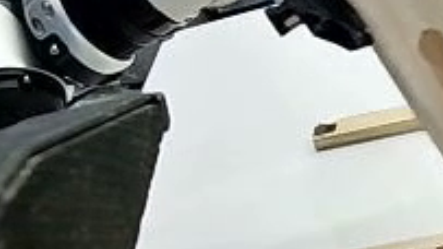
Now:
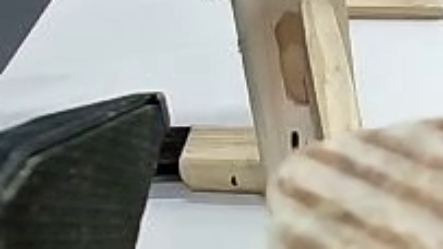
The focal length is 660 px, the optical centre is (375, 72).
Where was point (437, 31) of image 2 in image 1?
out of view
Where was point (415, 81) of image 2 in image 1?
out of view
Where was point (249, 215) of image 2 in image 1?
out of view
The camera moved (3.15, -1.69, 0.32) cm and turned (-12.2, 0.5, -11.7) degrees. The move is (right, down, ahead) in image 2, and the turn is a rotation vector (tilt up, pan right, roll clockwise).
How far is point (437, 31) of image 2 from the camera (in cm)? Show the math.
Same point in image 1: out of view, so can't triangulate
Depth ~ 48.0 cm
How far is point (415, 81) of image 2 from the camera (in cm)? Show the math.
Same point in image 1: out of view, so can't triangulate
Depth ~ 43.5 cm
